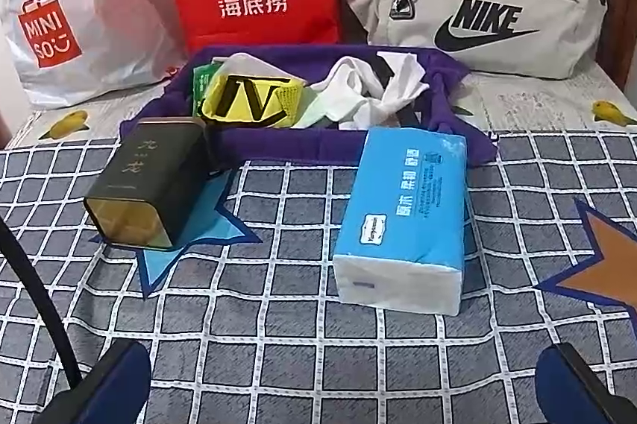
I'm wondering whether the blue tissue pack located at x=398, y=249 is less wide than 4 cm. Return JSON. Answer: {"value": false}
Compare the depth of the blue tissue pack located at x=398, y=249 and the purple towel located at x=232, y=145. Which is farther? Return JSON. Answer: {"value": "purple towel"}
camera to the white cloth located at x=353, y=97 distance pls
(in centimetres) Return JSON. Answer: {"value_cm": 43.9}
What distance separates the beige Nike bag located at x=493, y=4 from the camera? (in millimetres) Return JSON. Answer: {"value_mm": 529}
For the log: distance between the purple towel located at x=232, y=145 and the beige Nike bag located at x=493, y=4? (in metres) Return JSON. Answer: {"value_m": 0.376}
